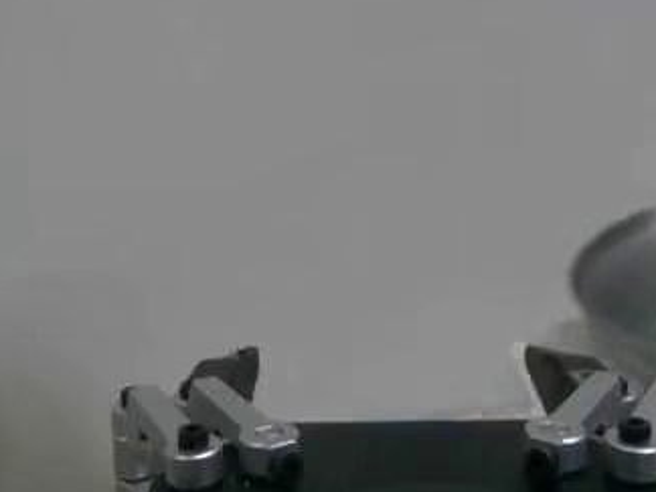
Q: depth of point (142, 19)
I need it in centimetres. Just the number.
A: 57.4
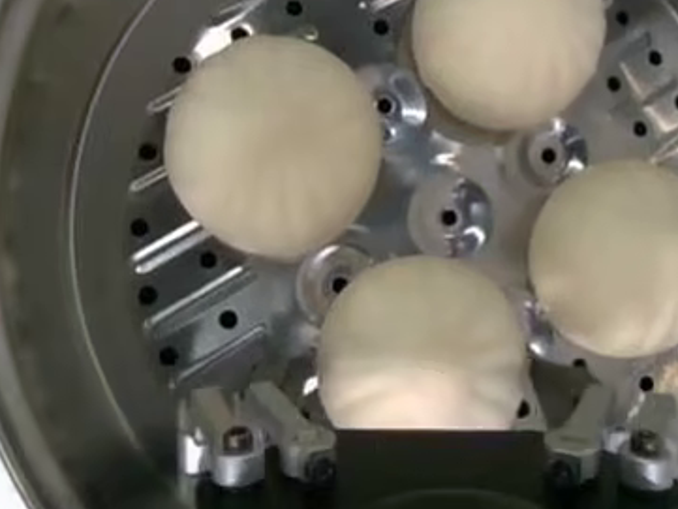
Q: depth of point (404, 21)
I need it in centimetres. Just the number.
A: 25.5
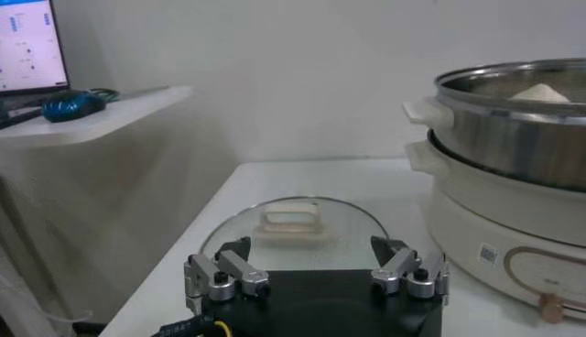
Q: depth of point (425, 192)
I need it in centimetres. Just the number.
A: 55.3
